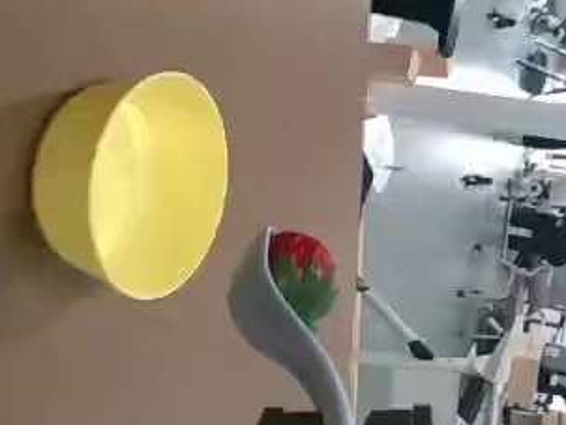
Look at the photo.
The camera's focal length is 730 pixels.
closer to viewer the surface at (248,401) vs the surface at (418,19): surface at (248,401)
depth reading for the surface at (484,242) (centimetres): 563
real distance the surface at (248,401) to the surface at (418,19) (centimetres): 110
